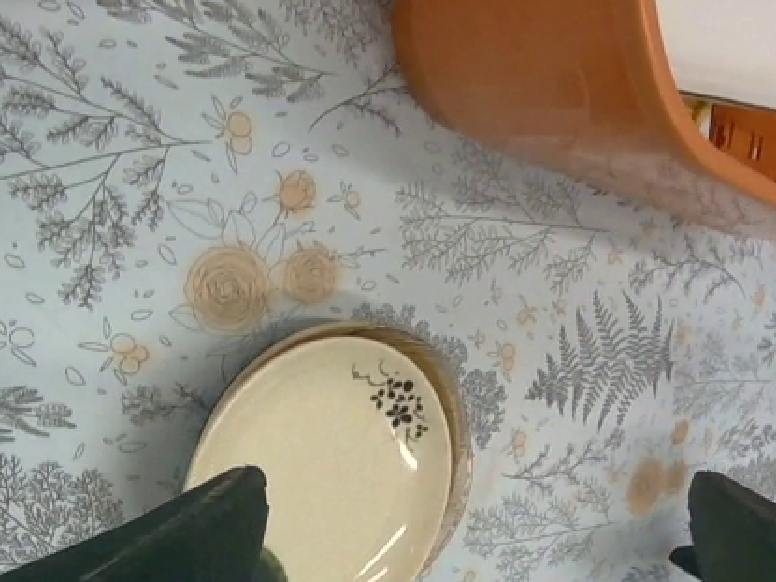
Operator: My fingers vs the cream plate at x=341, y=421: how far apart, left to right?
Robot: left by 6.7 centimeters
Operator: If the end effector travels 31 centimeters straight along where it's pointed, does it stop short of the cream plate at x=341, y=421? Answer yes or no.
Robot: no
